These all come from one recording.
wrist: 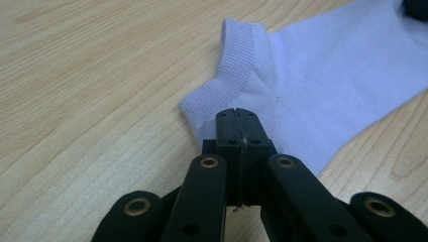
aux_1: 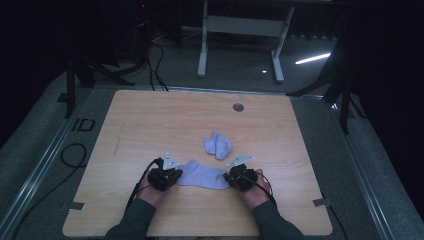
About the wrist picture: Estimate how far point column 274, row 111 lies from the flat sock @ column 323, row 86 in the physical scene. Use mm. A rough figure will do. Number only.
31
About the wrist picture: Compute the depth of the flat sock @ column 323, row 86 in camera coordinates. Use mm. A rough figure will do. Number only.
110
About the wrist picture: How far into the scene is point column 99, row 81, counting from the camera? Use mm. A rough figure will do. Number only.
129
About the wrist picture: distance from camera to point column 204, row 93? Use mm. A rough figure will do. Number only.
104
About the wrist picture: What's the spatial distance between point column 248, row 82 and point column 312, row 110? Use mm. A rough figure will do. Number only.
33
